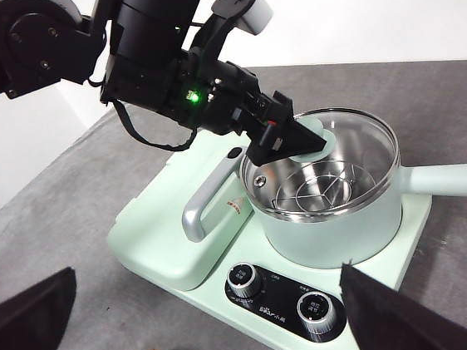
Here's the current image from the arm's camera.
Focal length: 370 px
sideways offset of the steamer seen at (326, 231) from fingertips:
right: 110 mm
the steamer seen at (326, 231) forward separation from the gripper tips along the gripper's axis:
206 mm
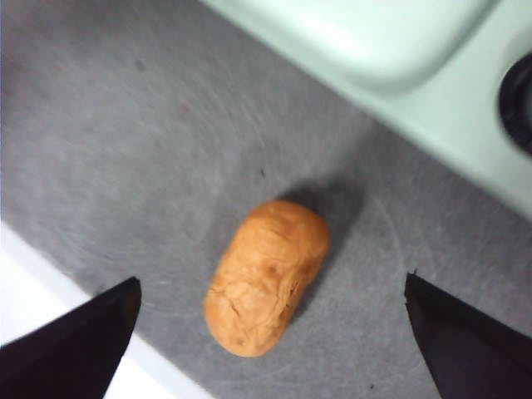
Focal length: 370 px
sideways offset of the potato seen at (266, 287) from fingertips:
left: 4 mm
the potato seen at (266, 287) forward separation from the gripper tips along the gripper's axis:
54 mm
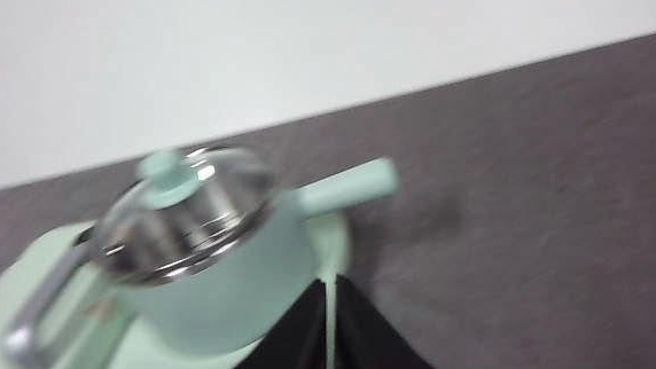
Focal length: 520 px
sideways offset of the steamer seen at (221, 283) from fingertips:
left: 72 mm
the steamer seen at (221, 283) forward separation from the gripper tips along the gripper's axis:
195 mm
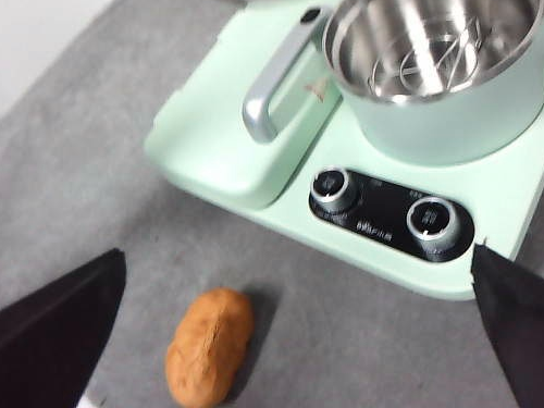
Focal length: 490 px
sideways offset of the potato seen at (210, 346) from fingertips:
left: 69 mm
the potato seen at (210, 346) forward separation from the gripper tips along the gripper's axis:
196 mm
